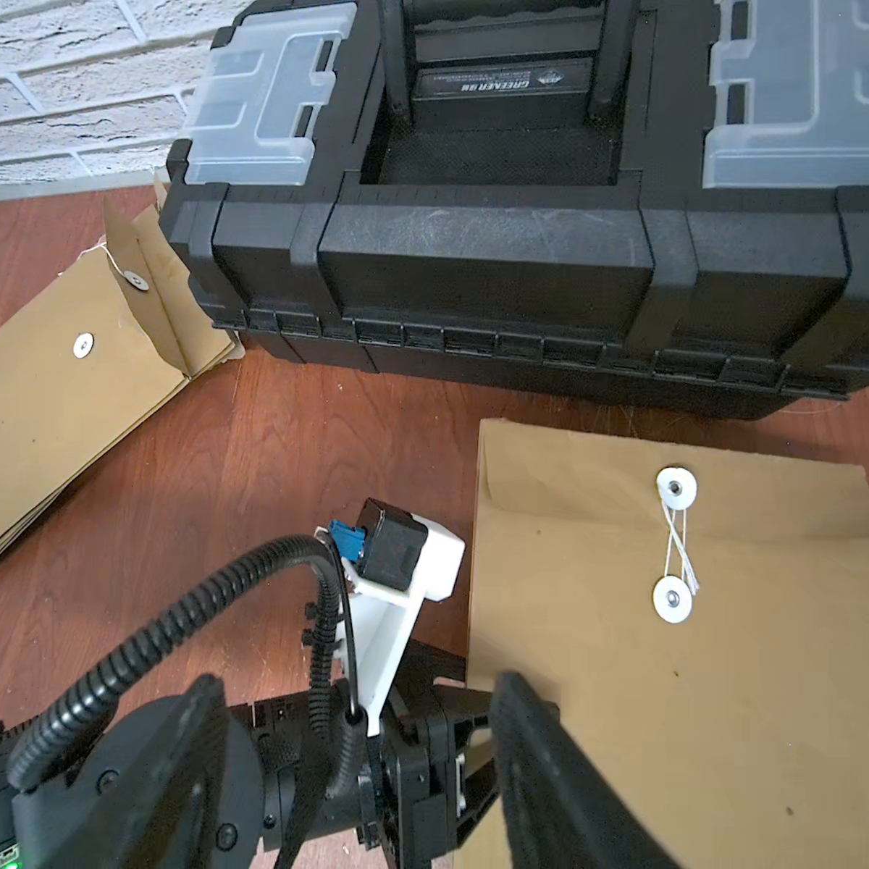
Q: If the toolbox @ 669,203 were slid straight up to the top edge of the photo, would it still be in the right half?
A: no
B: yes
A: B: yes
Q: Going by the picture, should the white disc @ 669,592 be shifted left or right to make it less off-centre?
A: left
B: right
A: A: left
